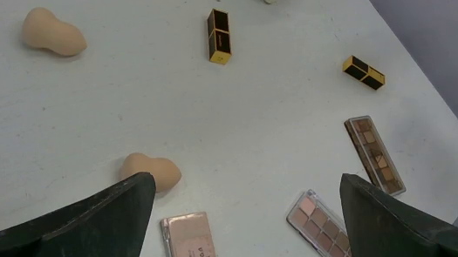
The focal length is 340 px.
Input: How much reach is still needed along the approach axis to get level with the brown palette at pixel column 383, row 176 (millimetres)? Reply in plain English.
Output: The brown palette at pixel column 383, row 176 is 202 millimetres ahead.
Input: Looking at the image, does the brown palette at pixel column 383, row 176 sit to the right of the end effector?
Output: yes
